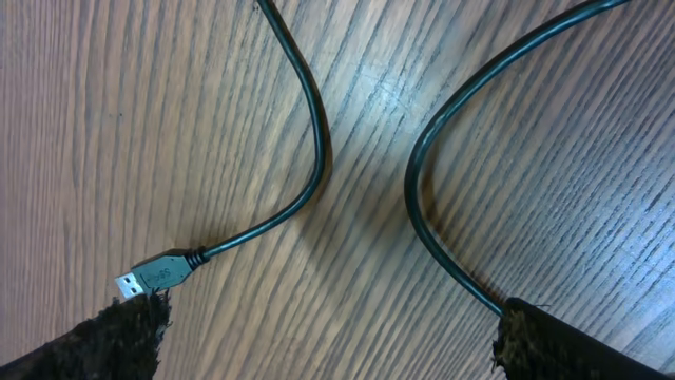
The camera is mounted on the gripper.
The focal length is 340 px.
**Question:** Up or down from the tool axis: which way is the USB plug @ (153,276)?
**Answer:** down

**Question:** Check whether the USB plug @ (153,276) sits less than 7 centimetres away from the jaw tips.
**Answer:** nope

